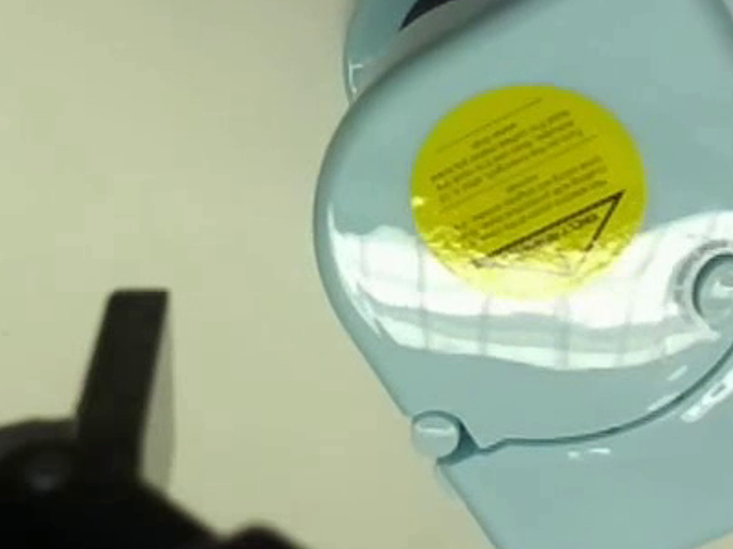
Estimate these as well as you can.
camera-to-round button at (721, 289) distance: 0.39 meters
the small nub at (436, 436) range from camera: 0.42 meters
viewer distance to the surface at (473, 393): 0.41 meters
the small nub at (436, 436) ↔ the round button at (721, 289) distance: 0.09 meters
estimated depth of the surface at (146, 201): 0.61 meters
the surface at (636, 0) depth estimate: 0.35 meters
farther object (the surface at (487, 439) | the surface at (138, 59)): the surface at (138, 59)
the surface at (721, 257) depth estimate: 0.38 meters
